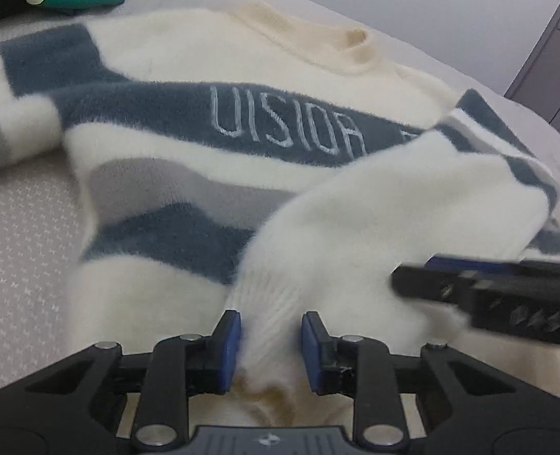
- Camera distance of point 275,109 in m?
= 0.285
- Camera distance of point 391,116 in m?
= 0.380
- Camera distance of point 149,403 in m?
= 0.066
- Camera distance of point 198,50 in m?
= 0.325
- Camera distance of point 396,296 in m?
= 0.181
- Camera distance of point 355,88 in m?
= 0.399
